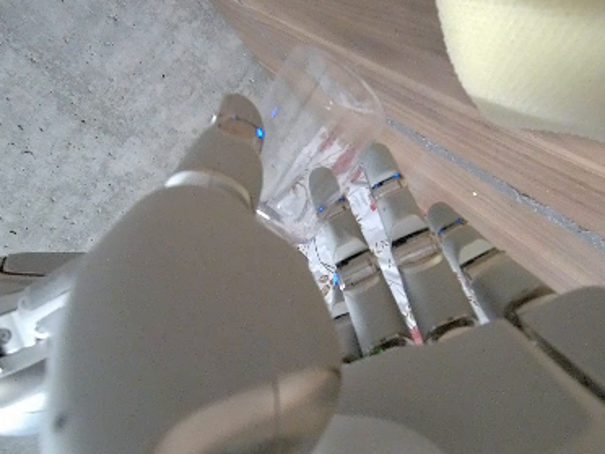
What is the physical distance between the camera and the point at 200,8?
0.71 meters

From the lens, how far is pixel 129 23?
2.178 ft

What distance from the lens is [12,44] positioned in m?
0.60

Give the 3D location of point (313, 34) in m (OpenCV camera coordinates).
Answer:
(0.011, -0.168, 0.366)

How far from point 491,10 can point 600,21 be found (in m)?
0.03

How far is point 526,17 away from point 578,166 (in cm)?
10.9

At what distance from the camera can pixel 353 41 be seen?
11.81 inches

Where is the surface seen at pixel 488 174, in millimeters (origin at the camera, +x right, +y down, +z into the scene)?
(147, -37, 286)

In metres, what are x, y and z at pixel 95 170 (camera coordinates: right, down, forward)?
(-0.411, -0.101, 0.743)

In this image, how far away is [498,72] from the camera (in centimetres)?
14.0

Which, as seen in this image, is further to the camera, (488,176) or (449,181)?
(449,181)

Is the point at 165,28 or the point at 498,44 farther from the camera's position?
the point at 165,28

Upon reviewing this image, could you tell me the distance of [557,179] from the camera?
0.706 feet

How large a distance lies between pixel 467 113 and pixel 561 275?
18.8 centimetres

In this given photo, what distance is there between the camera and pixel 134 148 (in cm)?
76.1

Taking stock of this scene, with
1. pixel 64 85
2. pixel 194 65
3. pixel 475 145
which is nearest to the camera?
pixel 475 145

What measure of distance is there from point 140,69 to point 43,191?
0.28 metres

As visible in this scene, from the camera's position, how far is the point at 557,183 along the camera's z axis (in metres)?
0.22

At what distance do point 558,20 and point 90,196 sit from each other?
827mm

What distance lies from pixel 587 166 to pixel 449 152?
135 millimetres

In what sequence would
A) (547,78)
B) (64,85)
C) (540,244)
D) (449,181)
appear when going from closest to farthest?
(547,78) → (540,244) → (449,181) → (64,85)

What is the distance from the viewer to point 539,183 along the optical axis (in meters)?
0.23

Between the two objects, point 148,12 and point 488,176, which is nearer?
point 488,176
